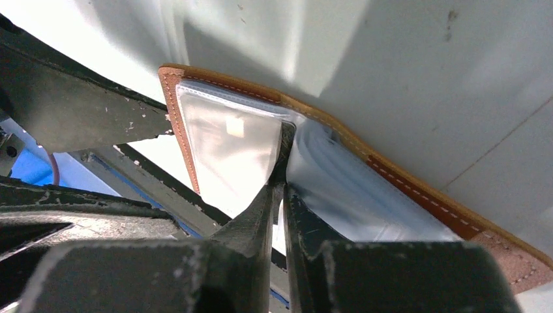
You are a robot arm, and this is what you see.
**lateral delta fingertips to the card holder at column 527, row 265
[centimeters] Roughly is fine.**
9 to the right

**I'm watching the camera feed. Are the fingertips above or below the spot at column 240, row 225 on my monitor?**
above

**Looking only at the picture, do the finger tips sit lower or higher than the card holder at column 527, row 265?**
higher

